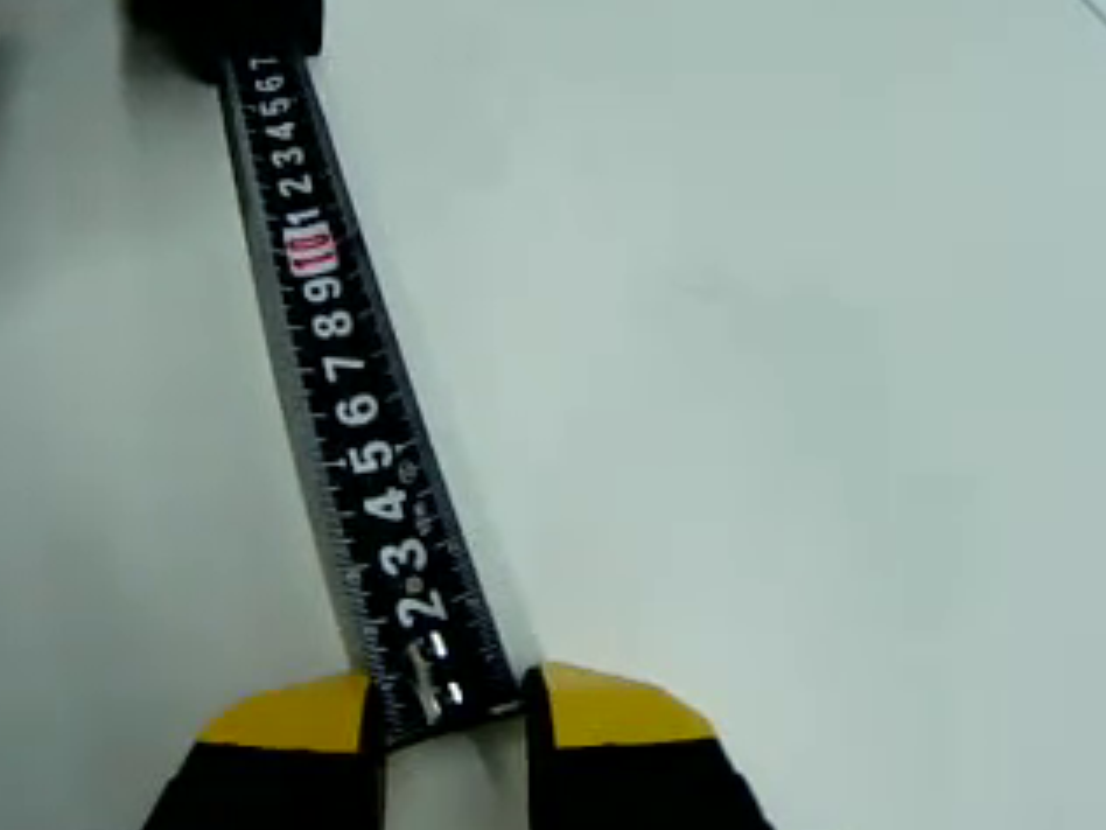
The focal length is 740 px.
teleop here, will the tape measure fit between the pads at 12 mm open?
No.

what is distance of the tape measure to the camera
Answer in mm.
121

